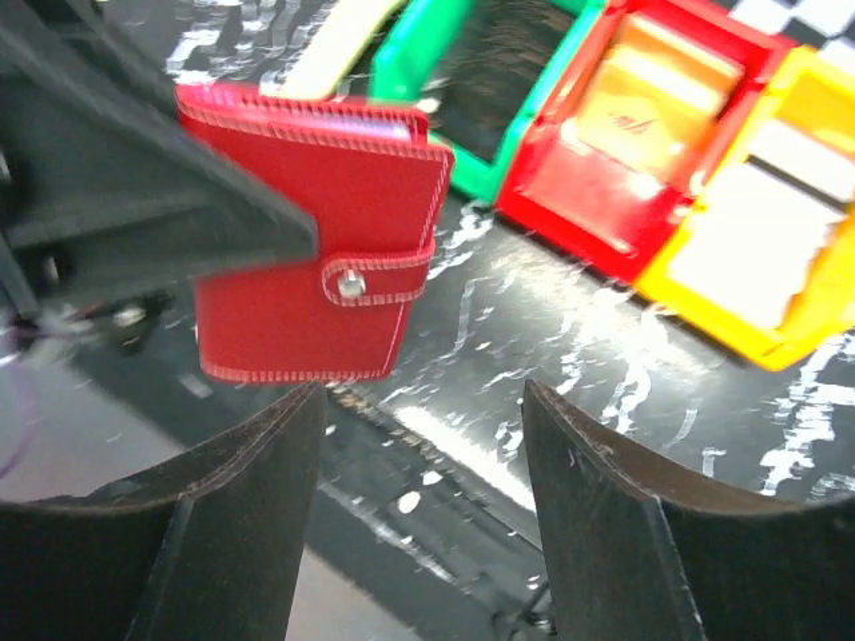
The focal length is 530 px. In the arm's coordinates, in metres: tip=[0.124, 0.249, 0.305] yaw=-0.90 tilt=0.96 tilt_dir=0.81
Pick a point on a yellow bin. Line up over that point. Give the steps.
Yellow bin: at (808, 96)
Spot straight below the gripper: (492, 377)
Offset right in the image ≈ 0.220 m
Offset up in the image ≈ 0.193 m
Image right, in the arm's axes = (cos(yaw), sin(yaw)) = (cos(-0.90), sin(-0.90)) = (0.622, -0.783)
Image up, in the arm's axes = (-sin(yaw), cos(yaw)) = (0.783, 0.622)
Move = offset right × image right + offset up × image up = 0.220 × (0.622, -0.783) + 0.193 × (0.783, 0.622) = (0.288, -0.052) m
New position = tip + move = (0.124, 0.249) + (0.288, -0.052) = (0.412, 0.197) m
Distance to move = √(0.288² + (-0.052)²) = 0.293 m
Lined up before moving (within 0.02 m)? 0.293 ≥ 0.02, so no
